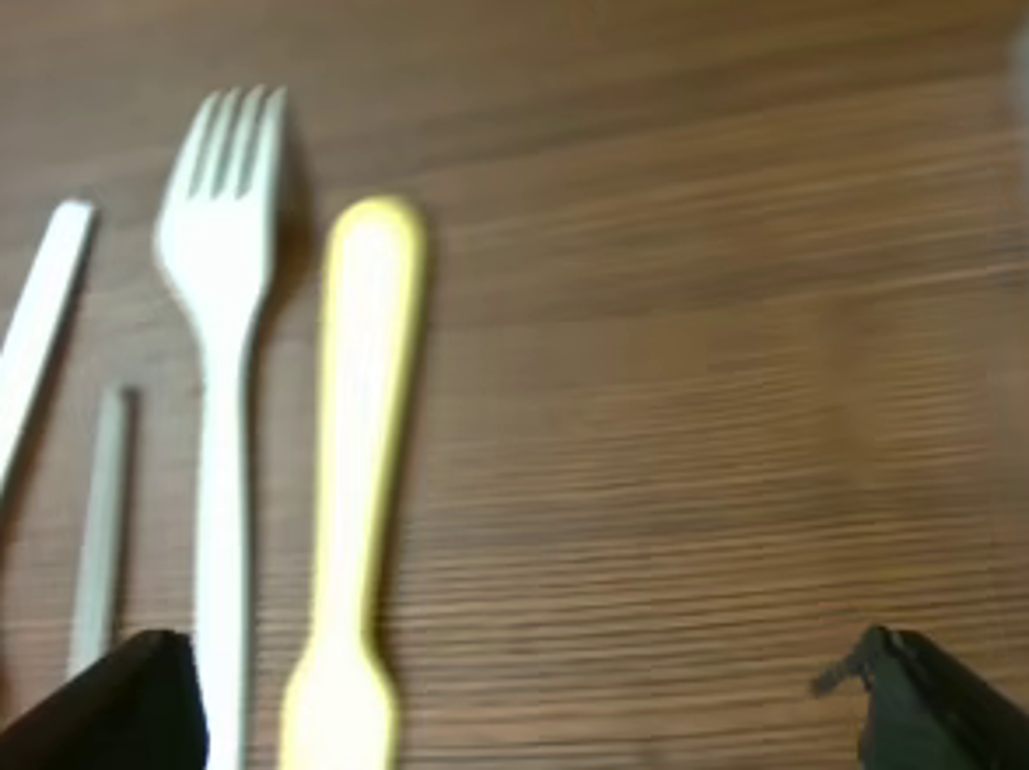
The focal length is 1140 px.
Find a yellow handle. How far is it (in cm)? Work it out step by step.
Position in the image: (372, 299)
Opposite edges: (346, 645), (379, 199)
Apparent size = √((379 − 346)² + (645 − 199)²) = 447 px
Physical size ≈ 10.6 cm
Distance = focal length × physical size / apparent size = 1140 × 10.6 / 447 = 27.0 cm
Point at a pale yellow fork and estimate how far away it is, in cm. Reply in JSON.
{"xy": [341, 705], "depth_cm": 26.4}
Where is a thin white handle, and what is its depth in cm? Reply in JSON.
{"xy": [43, 299], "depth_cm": 29.1}
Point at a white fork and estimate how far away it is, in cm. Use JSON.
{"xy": [225, 190], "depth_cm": 27.9}
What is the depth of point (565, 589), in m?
0.265
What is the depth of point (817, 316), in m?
0.264
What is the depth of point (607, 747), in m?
0.259
